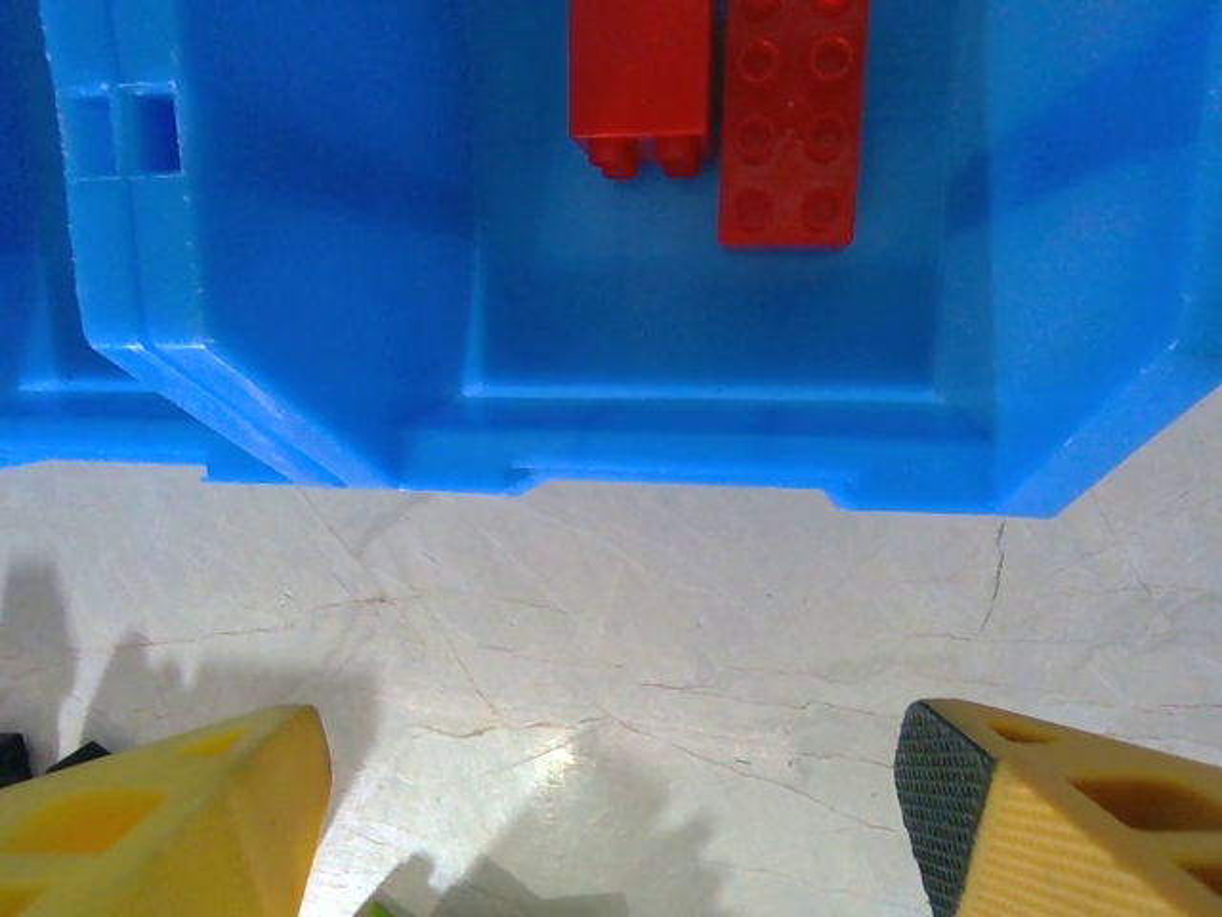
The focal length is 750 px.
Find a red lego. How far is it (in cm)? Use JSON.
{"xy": [638, 52], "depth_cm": 16.5}
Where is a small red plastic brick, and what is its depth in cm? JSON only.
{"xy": [795, 52], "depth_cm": 16.9}
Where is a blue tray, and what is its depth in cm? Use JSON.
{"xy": [350, 243], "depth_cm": 15.1}
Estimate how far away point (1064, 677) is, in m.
0.205
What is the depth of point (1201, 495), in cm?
19.0
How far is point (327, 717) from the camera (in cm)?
25.9
